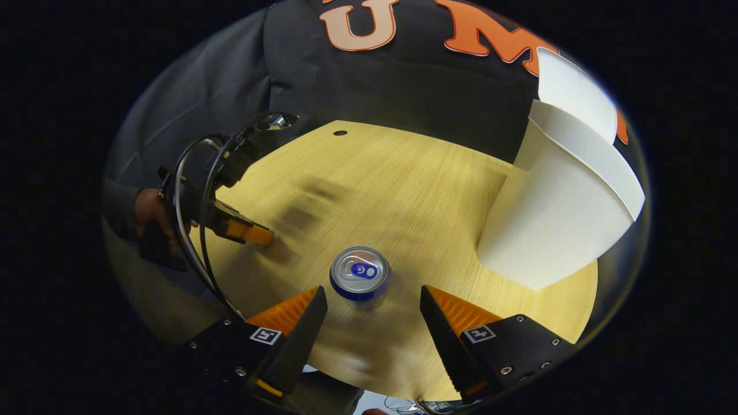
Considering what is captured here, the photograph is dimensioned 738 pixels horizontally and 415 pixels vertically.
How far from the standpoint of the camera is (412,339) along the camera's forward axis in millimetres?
179

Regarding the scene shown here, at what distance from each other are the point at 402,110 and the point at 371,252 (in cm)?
55.4

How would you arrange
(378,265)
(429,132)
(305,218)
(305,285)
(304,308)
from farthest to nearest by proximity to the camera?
(429,132) > (305,218) > (305,285) > (378,265) > (304,308)

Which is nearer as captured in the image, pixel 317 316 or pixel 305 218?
pixel 317 316

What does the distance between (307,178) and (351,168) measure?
0.359ft

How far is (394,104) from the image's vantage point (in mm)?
502

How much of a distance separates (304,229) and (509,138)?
1.975 ft

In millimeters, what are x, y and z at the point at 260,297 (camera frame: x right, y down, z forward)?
(-167, 147, 218)

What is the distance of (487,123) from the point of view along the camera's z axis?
400mm

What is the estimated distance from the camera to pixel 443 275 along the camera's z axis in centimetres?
24.4

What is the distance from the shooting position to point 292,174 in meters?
0.42

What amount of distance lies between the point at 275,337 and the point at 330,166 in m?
0.43

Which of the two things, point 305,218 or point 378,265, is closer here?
point 378,265

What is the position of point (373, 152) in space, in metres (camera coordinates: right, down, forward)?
(0.009, -0.185, 0.481)

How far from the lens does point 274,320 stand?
85mm

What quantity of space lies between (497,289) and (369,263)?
0.22 m

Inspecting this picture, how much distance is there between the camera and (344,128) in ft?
2.01

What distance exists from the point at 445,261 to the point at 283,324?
0.24 m

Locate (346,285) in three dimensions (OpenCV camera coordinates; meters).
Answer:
(-0.021, 0.073, 0.150)

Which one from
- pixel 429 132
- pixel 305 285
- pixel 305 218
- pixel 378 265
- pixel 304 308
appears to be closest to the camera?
pixel 304 308

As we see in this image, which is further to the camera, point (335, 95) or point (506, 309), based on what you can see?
point (335, 95)

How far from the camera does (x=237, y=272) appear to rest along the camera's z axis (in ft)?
0.80

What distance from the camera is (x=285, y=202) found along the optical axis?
0.36m
